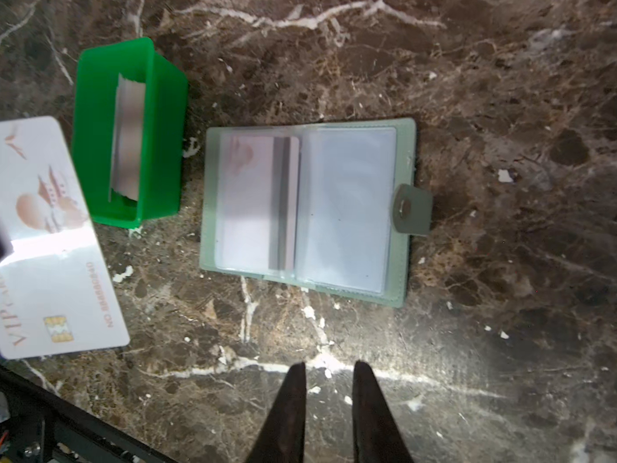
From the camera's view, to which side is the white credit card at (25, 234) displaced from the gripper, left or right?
left
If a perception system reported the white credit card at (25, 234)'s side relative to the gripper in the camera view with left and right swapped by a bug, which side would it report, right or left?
right
